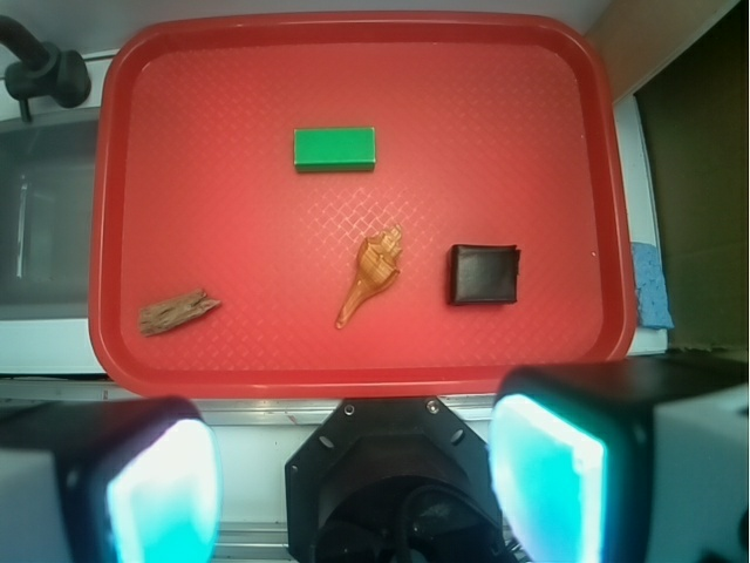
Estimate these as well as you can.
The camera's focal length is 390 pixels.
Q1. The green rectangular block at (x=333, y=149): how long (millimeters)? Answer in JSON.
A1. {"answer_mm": 61}

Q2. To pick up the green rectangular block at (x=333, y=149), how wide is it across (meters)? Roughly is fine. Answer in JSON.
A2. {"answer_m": 0.03}

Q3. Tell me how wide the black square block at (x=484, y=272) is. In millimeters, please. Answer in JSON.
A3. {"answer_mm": 50}

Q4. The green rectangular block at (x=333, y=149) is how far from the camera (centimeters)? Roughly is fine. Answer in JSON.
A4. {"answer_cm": 29}

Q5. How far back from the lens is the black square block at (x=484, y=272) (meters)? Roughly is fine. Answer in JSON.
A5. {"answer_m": 0.28}

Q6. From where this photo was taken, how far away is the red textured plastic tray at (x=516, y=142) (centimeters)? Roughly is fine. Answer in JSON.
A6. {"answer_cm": 30}

